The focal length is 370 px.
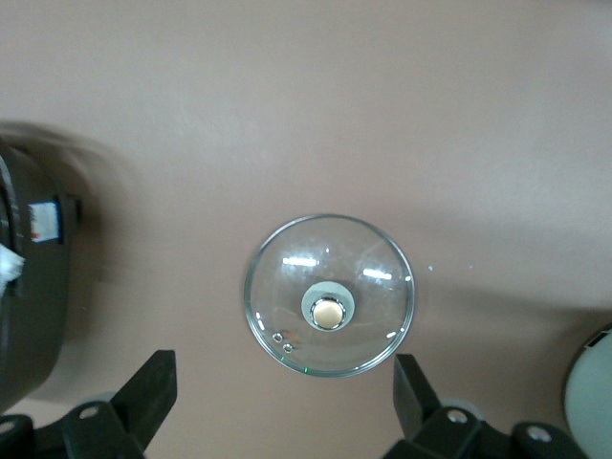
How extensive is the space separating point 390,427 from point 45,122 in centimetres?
66.8

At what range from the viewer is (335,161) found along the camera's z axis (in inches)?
19.84

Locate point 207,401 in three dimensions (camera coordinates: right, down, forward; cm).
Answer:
(-15.7, 25.7, 56.6)

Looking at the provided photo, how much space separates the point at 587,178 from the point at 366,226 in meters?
0.301

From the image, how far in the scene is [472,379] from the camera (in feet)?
1.772

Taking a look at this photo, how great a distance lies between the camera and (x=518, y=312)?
1.715 feet

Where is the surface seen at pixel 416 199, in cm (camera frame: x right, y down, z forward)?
(14.7, -4.7, 50.7)

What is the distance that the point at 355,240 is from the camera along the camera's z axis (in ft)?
1.701

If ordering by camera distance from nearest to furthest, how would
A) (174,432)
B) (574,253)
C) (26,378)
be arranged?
(26,378) → (574,253) → (174,432)

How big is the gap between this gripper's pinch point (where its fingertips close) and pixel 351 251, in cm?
36.6

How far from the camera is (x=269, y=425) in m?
0.567

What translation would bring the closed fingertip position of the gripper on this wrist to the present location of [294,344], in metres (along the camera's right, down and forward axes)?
(-0.012, 0.101, 0.382)

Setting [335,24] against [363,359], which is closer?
[335,24]

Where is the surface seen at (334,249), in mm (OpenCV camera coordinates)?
(35, 22, 522)

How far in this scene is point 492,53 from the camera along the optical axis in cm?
47.6

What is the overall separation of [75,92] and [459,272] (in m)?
0.588

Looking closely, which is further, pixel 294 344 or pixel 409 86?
pixel 294 344

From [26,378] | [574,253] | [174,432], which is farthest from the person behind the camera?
[174,432]

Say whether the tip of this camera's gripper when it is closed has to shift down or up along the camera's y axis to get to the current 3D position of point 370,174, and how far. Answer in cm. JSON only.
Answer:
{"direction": "up", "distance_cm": 14.3}

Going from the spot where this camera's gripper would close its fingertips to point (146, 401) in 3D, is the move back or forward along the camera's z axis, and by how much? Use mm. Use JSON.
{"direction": "back", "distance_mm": 42}

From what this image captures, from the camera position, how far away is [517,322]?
52.5 centimetres

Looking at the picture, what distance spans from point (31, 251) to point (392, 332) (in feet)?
1.523

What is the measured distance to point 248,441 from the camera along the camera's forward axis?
573mm

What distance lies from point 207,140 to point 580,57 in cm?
50.0

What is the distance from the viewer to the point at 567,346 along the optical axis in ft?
1.729

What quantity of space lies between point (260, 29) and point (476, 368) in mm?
561
